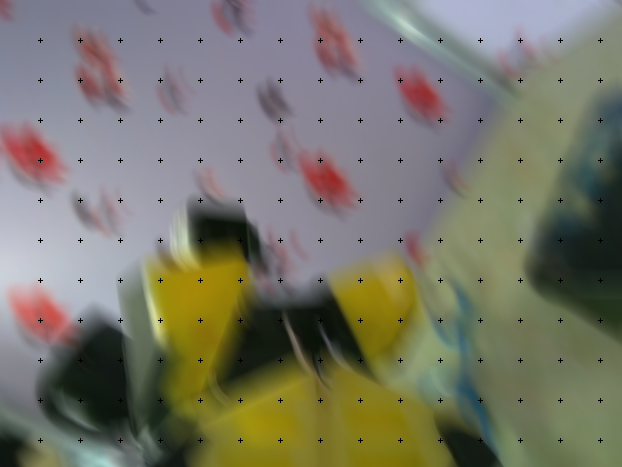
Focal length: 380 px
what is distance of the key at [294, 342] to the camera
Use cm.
Approx. 22.3 centimetres.
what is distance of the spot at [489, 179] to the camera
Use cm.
Approx. 62.8 centimetres.
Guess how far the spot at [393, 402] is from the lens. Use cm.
Approx. 7.1 centimetres.
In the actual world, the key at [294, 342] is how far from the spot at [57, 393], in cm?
Approx. 14.5 centimetres.
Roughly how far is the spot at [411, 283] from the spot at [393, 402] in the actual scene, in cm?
Approx. 13.1 centimetres.
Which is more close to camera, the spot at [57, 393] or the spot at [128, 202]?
The spot at [57, 393].
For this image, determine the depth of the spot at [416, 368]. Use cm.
Approx. 51.9 centimetres.
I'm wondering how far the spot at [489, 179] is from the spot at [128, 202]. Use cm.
Approx. 65.1 centimetres.
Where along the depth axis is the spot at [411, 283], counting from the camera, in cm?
Approx. 19.7 centimetres.
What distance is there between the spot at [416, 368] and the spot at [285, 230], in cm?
Approx. 36.4 centimetres.
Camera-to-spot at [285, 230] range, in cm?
Approx. 75.6 centimetres.
